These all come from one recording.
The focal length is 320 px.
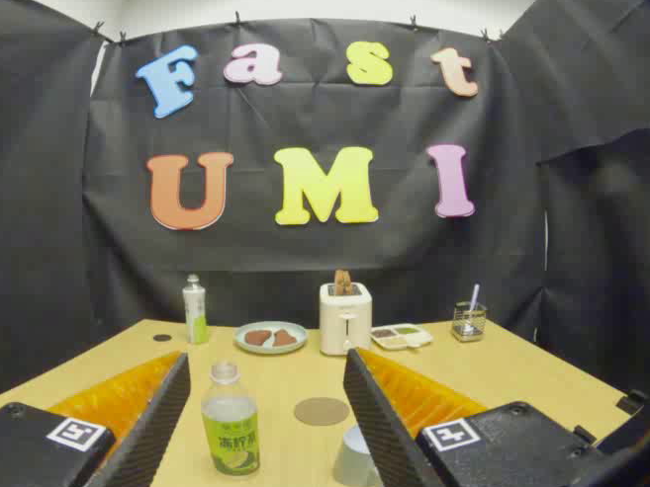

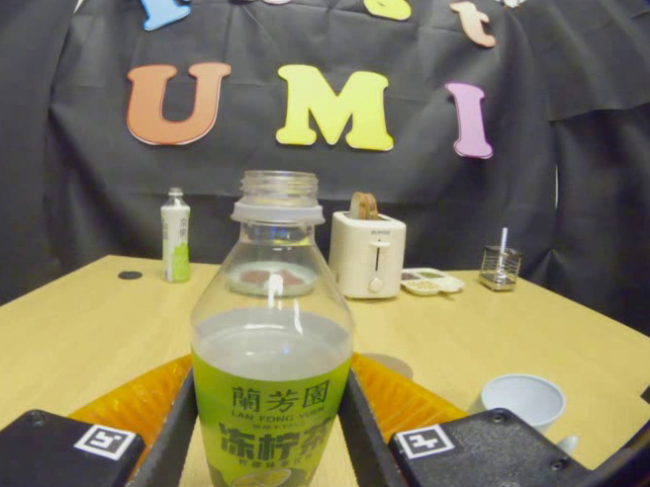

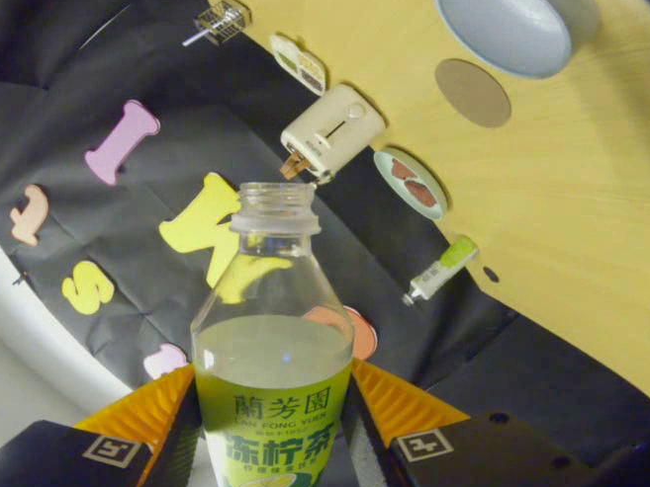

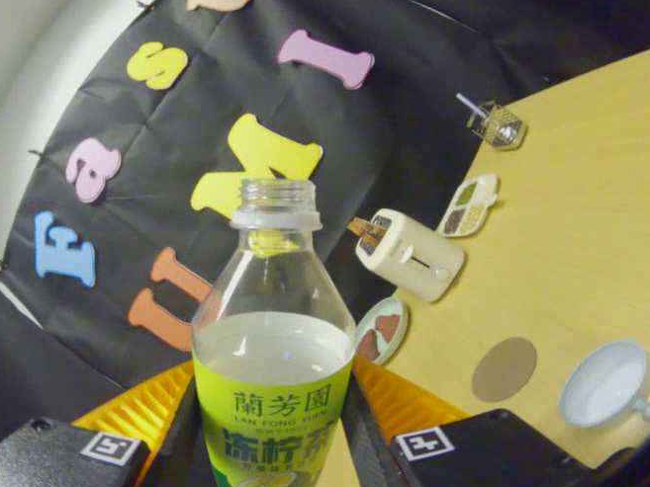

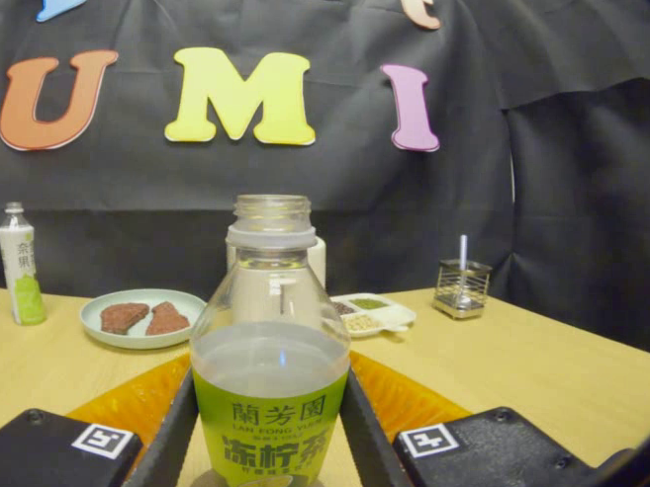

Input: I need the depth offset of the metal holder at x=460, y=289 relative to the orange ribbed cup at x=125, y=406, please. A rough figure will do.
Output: 18in
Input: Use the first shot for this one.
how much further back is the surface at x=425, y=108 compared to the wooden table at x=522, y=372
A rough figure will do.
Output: 22in
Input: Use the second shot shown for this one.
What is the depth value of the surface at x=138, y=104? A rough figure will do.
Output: 28in
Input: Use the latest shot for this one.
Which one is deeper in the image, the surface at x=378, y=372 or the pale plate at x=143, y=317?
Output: the pale plate at x=143, y=317
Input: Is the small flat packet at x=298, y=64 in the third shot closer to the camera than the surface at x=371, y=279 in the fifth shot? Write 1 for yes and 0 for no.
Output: 1
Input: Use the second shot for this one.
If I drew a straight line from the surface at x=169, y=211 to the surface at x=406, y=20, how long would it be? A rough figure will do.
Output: 43in
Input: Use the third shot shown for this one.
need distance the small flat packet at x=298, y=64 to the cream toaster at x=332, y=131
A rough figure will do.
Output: 11in
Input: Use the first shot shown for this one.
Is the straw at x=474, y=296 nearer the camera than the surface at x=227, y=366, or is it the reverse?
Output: the surface at x=227, y=366
